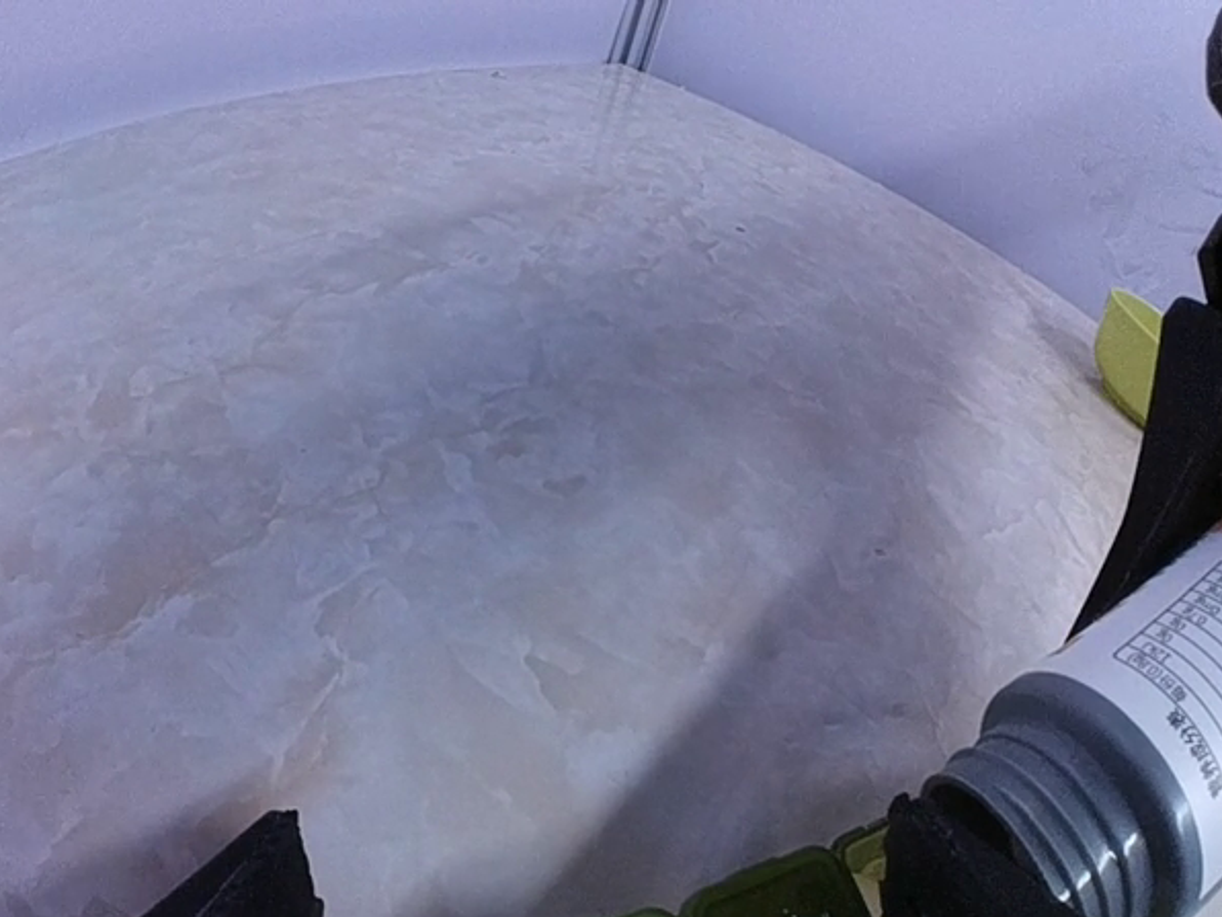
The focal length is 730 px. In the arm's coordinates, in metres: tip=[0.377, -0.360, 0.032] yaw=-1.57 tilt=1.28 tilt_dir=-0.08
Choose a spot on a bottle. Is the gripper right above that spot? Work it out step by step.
Bottle: at (1104, 768)
Spot straight below the gripper: (559, 895)
Error right in the picture ≈ 0.058 m
Error up in the picture ≈ -0.006 m, after correcting for the viewing angle (in raw pixels, the point is above the landing spot)
Picture right, in the arm's axes = (cos(yaw), sin(yaw)) = (cos(-1.57), sin(-1.57)) = (0.001, -1.000)
Picture up, in the arm's axes = (-sin(yaw), cos(yaw)) = (1.000, 0.001)
Move = error right × picture right + error up × picture up = 0.058 × (0.001, -1.000) + (-0.006) × (1.000, 0.001) = (-0.006, -0.058) m
Target = tip + move = (0.377, -0.360) + (-0.006, -0.058) = (0.371, -0.418) m
Length of the move = √((-0.006)² + (-0.058)²) = 0.058 m
Lined up (within 0.02 m)? 0.058 ≥ 0.02, so no
